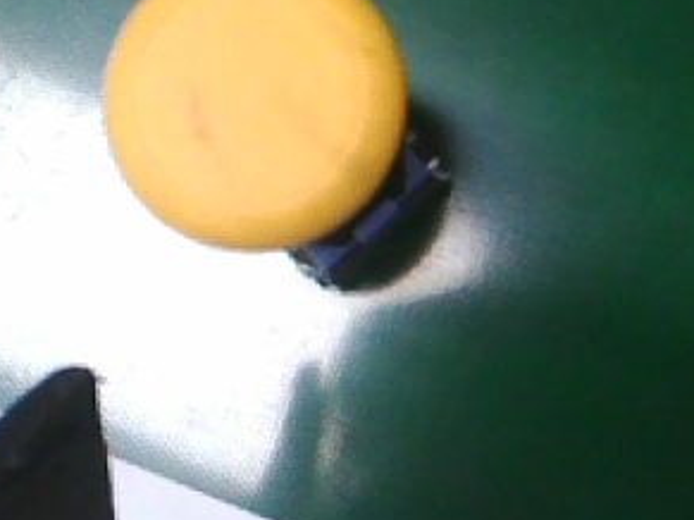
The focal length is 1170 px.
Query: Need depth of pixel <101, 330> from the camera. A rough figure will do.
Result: 9 in
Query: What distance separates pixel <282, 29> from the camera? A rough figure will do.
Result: 6 in
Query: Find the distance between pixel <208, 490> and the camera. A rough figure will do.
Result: 9 in
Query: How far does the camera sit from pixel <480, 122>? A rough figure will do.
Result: 9 in
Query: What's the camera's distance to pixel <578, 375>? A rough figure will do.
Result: 8 in
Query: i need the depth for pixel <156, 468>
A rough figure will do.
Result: 9 in
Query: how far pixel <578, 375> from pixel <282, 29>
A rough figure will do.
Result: 4 in
